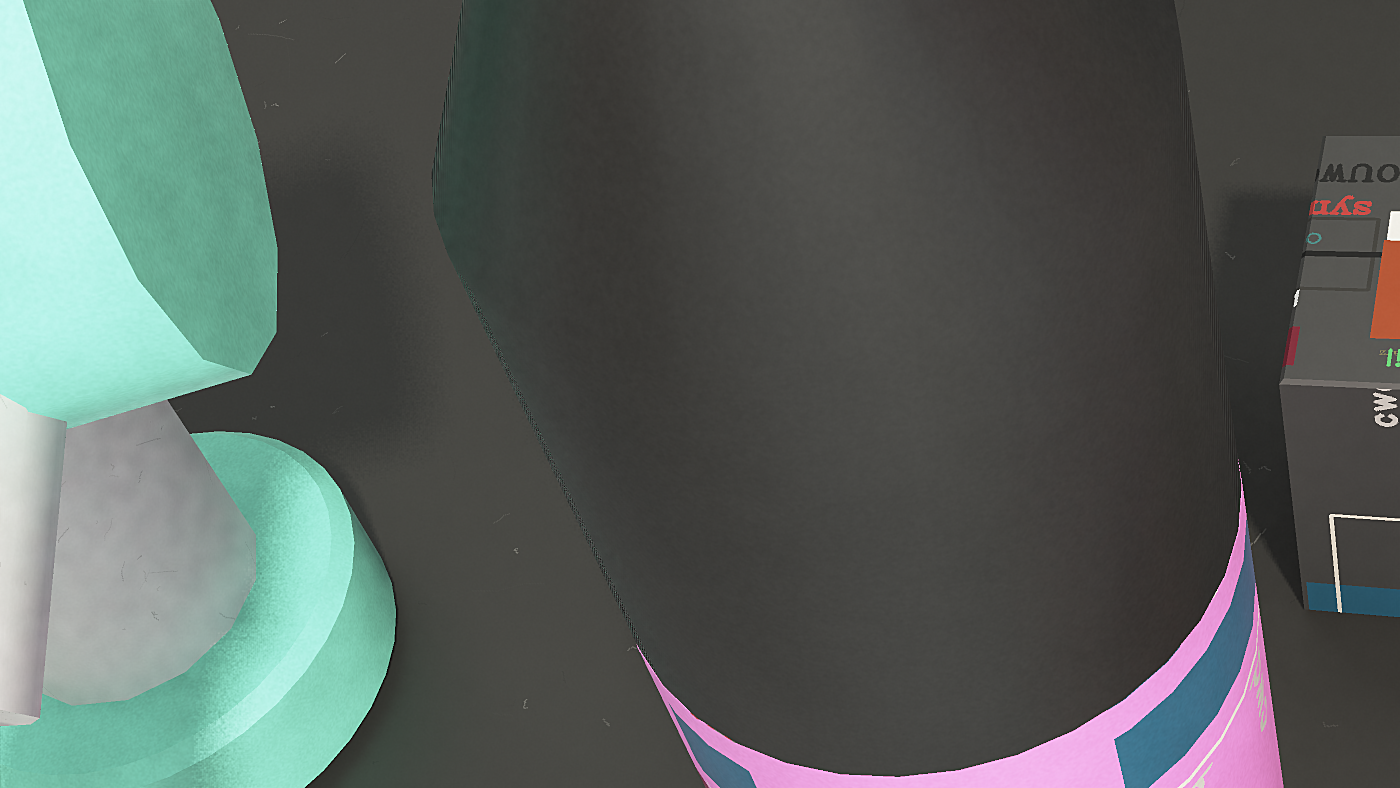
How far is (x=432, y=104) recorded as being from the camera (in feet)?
2.19

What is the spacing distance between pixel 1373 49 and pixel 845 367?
395 millimetres

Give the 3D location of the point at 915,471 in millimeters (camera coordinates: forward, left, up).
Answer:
(235, -23, -8)

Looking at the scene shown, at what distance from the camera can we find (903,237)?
8.55 inches

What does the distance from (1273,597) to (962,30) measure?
280mm

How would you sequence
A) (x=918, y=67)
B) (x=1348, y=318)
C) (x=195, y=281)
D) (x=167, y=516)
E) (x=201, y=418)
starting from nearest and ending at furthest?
1. (x=918, y=67)
2. (x=195, y=281)
3. (x=1348, y=318)
4. (x=167, y=516)
5. (x=201, y=418)

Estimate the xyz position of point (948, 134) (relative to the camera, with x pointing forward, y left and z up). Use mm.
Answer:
(216, -25, 26)

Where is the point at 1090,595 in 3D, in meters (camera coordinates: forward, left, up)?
(0.259, -0.046, -0.024)

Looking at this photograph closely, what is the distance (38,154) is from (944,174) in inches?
4.02

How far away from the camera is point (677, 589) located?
0.857ft

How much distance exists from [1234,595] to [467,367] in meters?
0.32

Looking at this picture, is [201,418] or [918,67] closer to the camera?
[918,67]

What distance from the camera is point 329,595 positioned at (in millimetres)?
493

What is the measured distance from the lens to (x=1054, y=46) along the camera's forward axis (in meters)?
0.22

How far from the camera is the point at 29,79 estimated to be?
0.24 metres

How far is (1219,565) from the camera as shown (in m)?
0.28

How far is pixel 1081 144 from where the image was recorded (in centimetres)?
22.3

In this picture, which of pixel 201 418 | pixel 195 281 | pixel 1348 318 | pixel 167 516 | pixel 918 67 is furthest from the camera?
pixel 201 418

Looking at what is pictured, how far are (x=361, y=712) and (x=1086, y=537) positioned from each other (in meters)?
0.29

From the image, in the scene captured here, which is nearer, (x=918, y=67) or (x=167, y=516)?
(x=918, y=67)

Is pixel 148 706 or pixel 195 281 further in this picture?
pixel 148 706

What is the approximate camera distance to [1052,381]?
233mm

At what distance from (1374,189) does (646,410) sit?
0.25m
